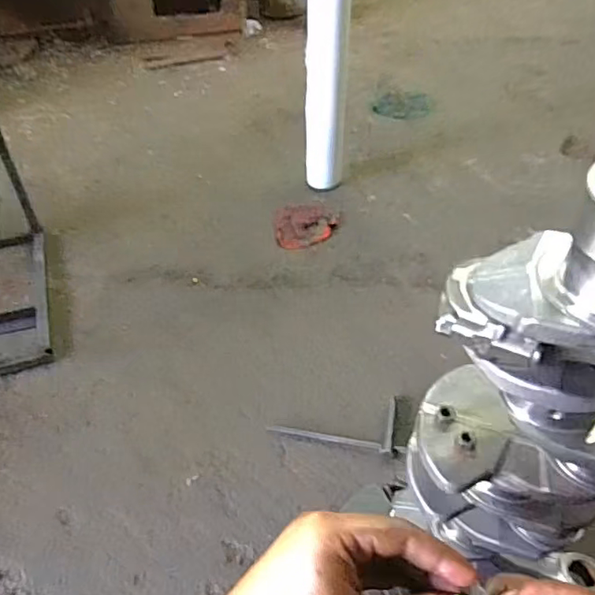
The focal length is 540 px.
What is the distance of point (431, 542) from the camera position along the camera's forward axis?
273 millimetres

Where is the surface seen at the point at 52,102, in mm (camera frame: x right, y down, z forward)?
(-975, -735, 2200)

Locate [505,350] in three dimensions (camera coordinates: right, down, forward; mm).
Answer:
(123, 36, 340)

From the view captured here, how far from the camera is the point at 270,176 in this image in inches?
70.33

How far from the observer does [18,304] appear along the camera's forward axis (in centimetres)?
132.5

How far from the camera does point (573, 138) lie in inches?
77.18

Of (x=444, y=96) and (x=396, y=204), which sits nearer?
(x=396, y=204)

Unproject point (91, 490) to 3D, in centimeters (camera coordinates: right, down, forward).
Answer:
(-38.9, 36.3, 92.8)

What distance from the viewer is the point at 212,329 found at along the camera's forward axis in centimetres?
127.6

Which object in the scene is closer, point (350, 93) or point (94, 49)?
point (350, 93)

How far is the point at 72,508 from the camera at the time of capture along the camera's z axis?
2.947 feet

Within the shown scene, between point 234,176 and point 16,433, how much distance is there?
3.539ft

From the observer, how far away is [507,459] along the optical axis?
0.420m

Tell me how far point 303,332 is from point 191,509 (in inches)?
20.35

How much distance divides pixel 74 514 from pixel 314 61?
124.4 cm

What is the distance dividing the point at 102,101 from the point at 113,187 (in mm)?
643

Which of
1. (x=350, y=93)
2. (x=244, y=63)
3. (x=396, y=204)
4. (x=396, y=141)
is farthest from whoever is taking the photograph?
(x=244, y=63)

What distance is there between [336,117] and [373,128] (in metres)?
0.459

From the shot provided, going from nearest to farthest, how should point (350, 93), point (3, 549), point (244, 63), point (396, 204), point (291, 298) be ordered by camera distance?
1. point (3, 549)
2. point (291, 298)
3. point (396, 204)
4. point (350, 93)
5. point (244, 63)

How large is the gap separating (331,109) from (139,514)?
1165 millimetres

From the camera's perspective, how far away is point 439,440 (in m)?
0.428

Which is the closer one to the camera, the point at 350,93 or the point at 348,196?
the point at 348,196

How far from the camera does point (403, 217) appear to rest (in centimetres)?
163.4
